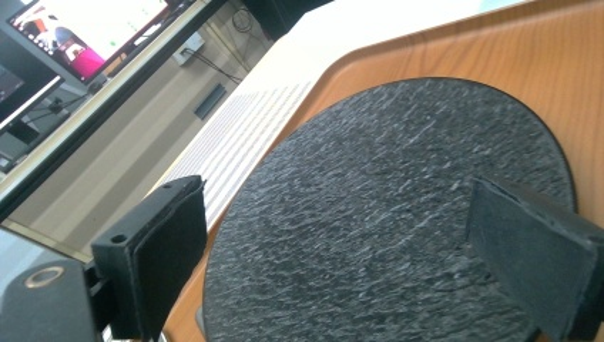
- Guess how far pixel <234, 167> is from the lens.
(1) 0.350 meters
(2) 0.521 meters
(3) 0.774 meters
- 1
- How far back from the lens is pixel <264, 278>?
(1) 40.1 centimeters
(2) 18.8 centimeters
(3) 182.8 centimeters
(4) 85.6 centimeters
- 2
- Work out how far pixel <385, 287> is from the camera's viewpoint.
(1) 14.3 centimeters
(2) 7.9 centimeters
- 1
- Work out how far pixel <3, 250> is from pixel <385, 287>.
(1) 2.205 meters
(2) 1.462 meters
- 2
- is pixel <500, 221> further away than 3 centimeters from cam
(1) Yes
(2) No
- 1
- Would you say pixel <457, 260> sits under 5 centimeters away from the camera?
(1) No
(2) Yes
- 1
